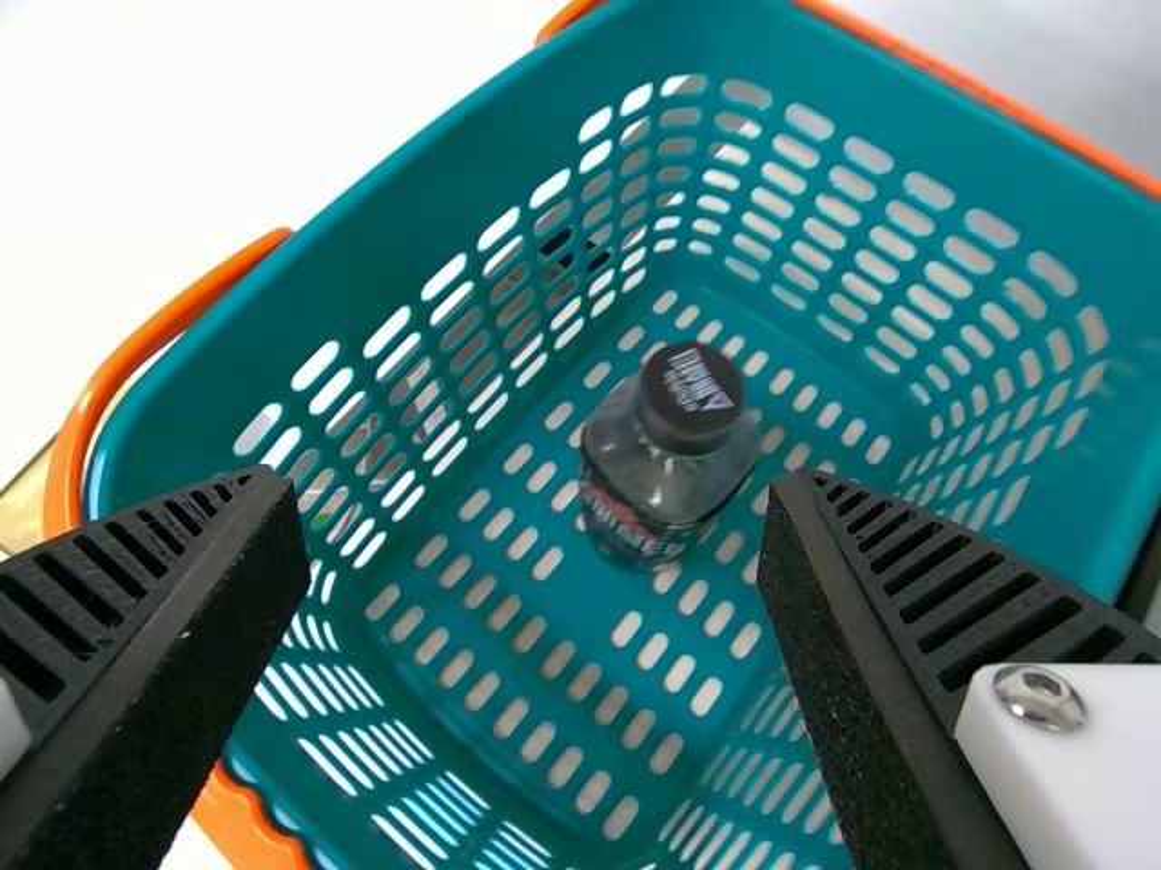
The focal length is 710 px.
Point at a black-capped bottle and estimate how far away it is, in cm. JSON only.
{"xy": [666, 464], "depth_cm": 27.0}
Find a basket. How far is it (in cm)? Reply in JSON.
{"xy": [416, 182], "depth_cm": 25.2}
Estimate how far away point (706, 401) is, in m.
0.251
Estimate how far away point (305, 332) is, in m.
0.249
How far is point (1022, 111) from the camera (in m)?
0.300
